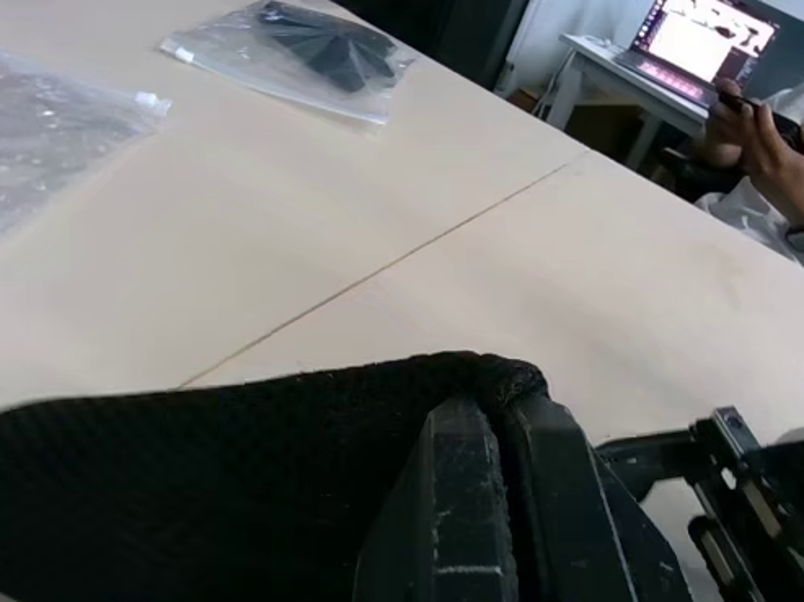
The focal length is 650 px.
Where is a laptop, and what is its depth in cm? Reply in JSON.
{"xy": [697, 39], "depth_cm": 146.8}
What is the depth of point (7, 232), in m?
0.266
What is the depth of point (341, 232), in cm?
36.6
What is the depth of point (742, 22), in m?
1.430
